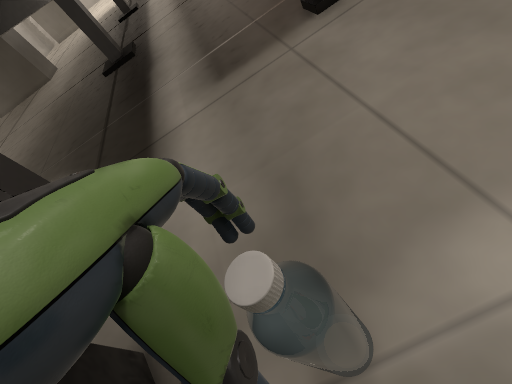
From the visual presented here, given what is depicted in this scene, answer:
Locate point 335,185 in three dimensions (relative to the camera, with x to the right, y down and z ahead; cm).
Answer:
(14.2, -1.2, 48.5)

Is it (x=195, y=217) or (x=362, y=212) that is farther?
(x=195, y=217)

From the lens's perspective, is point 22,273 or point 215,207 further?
point 215,207

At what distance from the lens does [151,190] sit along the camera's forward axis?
9.3 cm

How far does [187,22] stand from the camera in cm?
161.3

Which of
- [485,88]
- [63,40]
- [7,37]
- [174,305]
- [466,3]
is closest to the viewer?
[174,305]

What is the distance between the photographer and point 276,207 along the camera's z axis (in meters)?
0.52

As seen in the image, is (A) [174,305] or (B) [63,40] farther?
(B) [63,40]

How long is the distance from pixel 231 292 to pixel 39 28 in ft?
23.79

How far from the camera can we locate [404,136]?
1.563ft

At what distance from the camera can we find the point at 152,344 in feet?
0.26

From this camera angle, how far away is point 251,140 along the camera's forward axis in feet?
2.21

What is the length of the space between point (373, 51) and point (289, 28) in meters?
0.40

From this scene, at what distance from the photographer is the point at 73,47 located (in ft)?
12.05

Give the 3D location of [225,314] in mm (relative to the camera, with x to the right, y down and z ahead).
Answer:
(-10, 40, 89)

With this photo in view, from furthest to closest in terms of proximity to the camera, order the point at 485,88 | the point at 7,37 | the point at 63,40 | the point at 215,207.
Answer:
the point at 63,40 → the point at 7,37 → the point at 485,88 → the point at 215,207

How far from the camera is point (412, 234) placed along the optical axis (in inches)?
14.98

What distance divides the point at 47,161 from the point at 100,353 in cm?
131.0

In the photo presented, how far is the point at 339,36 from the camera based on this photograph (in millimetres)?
756

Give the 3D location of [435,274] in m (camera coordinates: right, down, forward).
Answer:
(0.226, 0.104, 0.342)

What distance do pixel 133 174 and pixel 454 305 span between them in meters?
0.38

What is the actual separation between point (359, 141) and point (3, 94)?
384.9 centimetres

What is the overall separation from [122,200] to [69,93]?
2.51 meters
